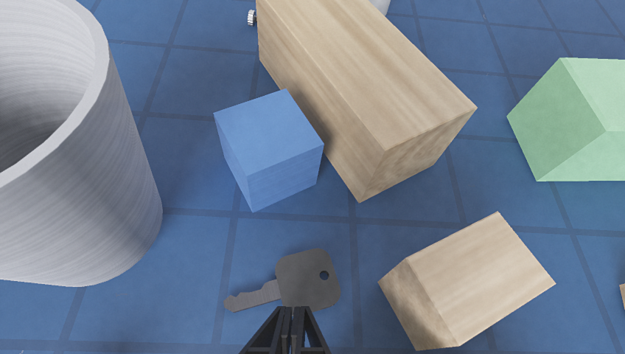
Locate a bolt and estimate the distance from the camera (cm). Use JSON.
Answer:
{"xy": [252, 18], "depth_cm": 20.8}

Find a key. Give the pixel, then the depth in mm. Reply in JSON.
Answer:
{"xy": [295, 284], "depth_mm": 132}

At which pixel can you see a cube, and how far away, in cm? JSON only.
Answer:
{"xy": [269, 148], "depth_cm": 12.7}

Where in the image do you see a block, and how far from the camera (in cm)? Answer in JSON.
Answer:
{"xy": [463, 284], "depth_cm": 10.5}

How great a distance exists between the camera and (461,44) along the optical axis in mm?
226

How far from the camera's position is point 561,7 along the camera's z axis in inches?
10.33

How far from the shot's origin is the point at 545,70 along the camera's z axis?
0.22m

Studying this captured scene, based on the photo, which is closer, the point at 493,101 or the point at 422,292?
the point at 422,292

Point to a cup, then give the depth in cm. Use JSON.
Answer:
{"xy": [84, 168], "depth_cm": 7.5}

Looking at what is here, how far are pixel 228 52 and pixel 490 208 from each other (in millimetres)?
173

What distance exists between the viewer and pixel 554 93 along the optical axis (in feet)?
0.52

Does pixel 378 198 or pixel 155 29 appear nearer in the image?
pixel 378 198

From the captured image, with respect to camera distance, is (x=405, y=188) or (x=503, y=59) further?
(x=503, y=59)

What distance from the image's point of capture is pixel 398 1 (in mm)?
245

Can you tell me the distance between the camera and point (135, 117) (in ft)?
0.56

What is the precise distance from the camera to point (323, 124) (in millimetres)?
155

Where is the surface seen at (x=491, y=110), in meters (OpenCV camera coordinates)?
(0.108, -0.040, 0.196)

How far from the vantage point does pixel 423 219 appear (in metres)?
0.16

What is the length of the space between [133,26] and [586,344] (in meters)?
0.29

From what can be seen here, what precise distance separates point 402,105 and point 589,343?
0.12m

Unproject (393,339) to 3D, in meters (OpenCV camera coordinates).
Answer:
(0.032, 0.064, 0.128)

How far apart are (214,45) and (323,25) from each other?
0.280ft
